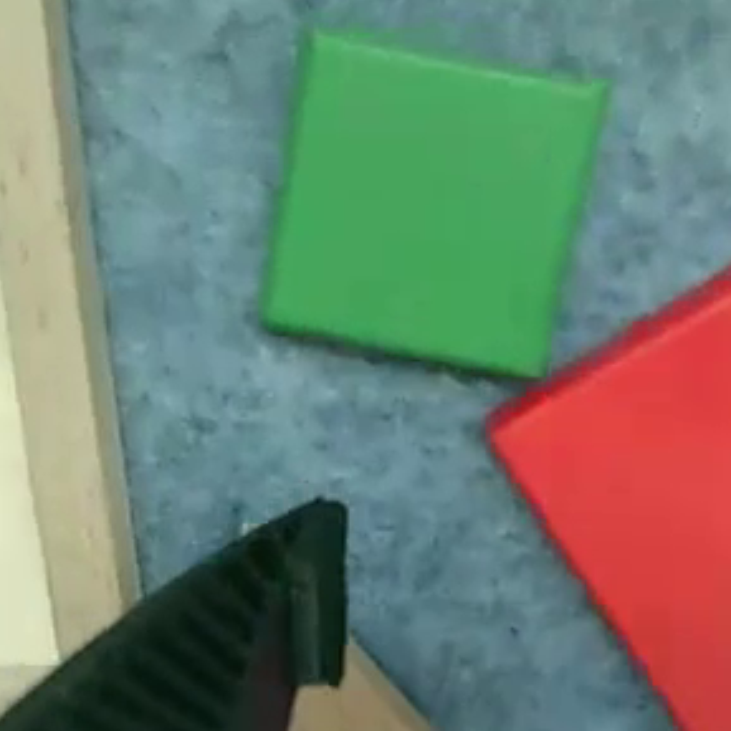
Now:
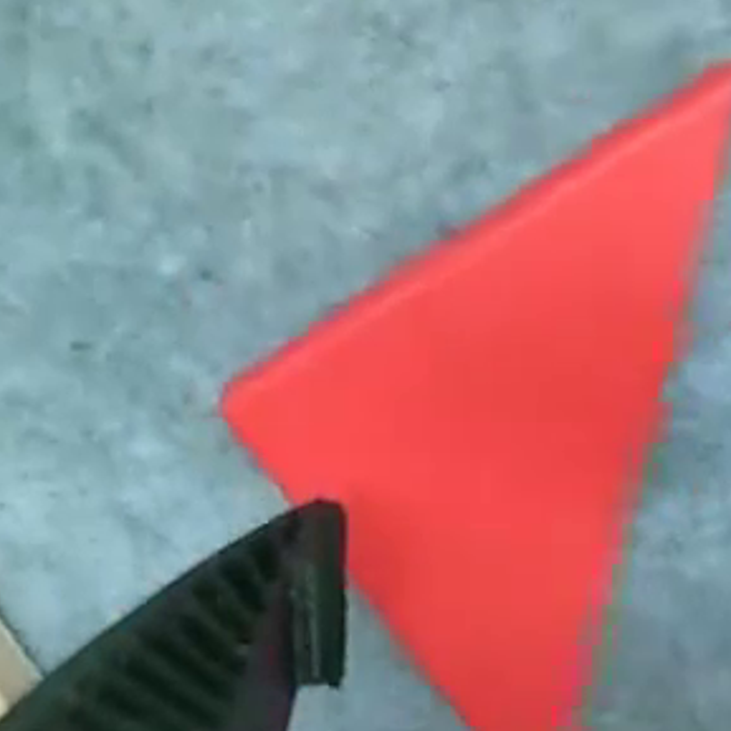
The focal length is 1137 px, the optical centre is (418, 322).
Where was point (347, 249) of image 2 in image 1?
out of view
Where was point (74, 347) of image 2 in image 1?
out of view
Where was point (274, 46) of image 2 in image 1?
out of view
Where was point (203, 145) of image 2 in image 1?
out of view
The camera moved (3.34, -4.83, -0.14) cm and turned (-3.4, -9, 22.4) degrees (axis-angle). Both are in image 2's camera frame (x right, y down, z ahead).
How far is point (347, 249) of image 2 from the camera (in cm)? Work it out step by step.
Match in image 1: out of view, so can't triangulate
Depth by eye ≈ 13.3 cm
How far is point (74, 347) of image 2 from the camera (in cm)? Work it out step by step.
Match in image 1: out of view, so can't triangulate
Depth by eye ≈ 13.9 cm
